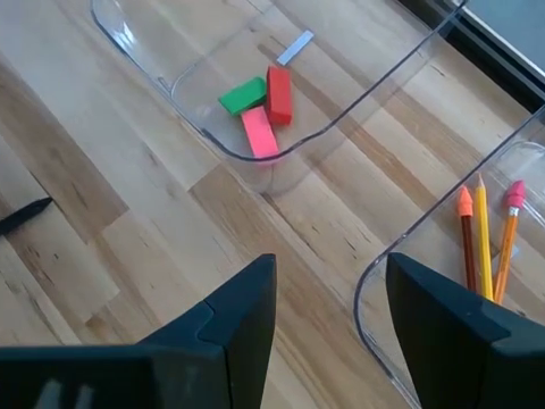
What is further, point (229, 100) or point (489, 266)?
point (229, 100)

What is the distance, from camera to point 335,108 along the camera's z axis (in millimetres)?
334

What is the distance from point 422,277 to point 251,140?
0.251 meters

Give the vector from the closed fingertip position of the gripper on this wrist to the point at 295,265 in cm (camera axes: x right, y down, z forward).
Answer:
(0.0, 3.0, 19.0)

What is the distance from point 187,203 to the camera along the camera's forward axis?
315mm

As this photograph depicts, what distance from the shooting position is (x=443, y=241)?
0.296 metres

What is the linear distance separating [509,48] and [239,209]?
0.956ft

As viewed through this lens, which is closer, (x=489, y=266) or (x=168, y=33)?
(x=489, y=266)

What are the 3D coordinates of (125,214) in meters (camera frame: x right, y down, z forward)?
(-0.121, 0.008, 0.316)

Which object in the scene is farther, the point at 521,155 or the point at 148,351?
the point at 521,155

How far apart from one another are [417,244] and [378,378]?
0.109 metres

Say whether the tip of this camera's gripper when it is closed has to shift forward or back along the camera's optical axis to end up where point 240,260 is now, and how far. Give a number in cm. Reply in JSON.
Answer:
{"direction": "forward", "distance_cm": 19.3}

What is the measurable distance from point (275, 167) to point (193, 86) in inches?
4.32

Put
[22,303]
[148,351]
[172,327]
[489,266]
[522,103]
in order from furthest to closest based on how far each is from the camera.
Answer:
[522,103] > [22,303] > [489,266] > [172,327] > [148,351]

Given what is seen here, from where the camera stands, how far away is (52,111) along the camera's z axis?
34.4cm

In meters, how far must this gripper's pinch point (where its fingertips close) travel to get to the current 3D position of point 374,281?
0.198

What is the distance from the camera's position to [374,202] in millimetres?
308

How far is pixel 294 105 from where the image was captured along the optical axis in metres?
0.337

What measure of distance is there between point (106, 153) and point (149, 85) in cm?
7.4

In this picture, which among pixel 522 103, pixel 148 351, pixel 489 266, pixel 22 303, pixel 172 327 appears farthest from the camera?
pixel 522 103

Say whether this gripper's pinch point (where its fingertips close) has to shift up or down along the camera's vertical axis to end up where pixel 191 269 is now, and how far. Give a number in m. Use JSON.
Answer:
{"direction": "down", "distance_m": 0.033}

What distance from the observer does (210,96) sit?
13.50 inches

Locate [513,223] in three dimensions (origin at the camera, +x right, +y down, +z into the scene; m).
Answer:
(0.199, 0.015, 0.288)

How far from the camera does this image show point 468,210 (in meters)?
0.291

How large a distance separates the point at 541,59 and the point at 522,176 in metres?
0.117

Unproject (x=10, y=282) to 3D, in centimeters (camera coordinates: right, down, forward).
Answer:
(-20.5, 6.1, 30.4)

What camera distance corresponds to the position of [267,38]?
1.172 feet
